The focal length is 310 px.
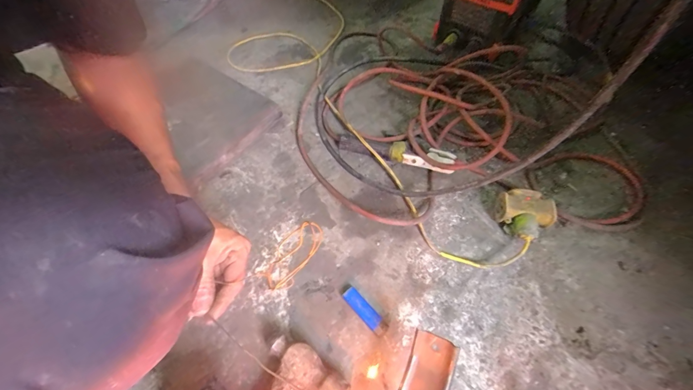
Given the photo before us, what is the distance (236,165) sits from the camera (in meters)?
0.608

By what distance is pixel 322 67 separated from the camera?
2.530 ft

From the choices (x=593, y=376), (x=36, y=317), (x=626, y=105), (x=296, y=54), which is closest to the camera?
(x=36, y=317)

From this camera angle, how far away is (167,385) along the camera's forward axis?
411 mm

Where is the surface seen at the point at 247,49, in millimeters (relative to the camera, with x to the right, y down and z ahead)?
(-264, -387, 816)

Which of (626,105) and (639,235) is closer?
(639,235)

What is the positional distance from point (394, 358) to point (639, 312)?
39.2 cm

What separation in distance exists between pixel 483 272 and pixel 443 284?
0.069 meters

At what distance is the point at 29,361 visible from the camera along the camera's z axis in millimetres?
105

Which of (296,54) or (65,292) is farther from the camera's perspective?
(296,54)

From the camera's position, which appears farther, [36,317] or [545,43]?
[545,43]

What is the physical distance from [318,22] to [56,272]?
3.115 feet

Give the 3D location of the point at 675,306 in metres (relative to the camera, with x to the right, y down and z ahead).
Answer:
(0.519, 0.175, 0.481)

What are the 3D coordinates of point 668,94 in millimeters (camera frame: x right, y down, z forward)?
(516, -160, 489)

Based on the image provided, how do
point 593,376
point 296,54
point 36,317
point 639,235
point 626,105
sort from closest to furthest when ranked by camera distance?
point 36,317 < point 593,376 < point 639,235 < point 626,105 < point 296,54

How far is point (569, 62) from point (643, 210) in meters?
0.433

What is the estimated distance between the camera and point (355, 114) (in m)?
0.687

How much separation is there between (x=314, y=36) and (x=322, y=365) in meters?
0.836

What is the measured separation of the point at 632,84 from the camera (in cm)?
52.6

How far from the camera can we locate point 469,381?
1.378 ft

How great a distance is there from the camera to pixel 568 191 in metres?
0.592

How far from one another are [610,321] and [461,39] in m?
0.667

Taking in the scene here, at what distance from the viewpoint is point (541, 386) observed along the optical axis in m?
0.417
